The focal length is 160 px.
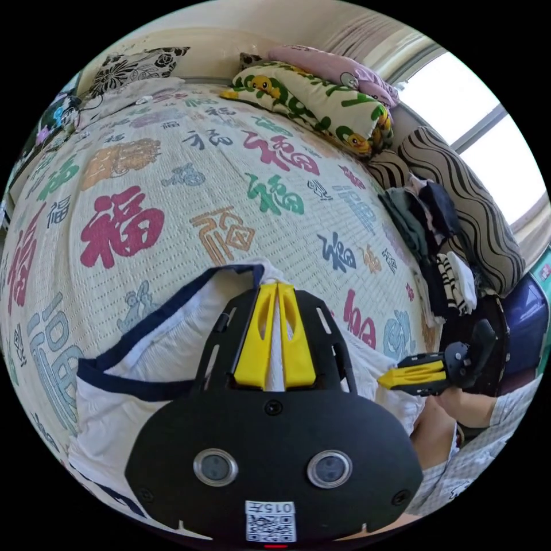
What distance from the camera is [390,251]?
0.399 metres

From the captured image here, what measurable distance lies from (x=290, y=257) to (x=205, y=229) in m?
0.125

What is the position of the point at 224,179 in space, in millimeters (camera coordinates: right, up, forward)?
(-95, 176, 237)

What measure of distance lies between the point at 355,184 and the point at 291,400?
0.657m

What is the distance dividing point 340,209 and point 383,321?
269mm

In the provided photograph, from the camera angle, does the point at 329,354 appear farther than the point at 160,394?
No

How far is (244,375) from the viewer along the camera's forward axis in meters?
0.061

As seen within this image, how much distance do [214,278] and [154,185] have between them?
191mm

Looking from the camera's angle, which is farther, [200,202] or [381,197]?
[381,197]

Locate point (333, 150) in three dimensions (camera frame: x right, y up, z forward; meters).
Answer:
(0.264, 0.627, 0.593)

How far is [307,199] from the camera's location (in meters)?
0.303

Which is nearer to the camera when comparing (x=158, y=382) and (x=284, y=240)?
(x=158, y=382)

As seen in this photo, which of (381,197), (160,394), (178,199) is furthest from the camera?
(381,197)

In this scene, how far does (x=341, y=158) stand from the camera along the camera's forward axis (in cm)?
58.3

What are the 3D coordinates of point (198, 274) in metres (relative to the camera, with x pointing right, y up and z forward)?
(-0.093, 0.008, 0.174)

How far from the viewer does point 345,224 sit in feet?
1.081

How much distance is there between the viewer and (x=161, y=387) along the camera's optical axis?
113mm

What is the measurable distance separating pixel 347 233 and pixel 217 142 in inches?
14.41

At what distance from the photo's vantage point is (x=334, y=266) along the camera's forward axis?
0.859 ft

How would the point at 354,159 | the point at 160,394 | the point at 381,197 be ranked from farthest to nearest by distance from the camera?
the point at 354,159
the point at 381,197
the point at 160,394

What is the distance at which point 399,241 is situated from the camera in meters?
0.483

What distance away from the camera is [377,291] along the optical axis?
29.8 centimetres

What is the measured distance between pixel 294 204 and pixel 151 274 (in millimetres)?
255
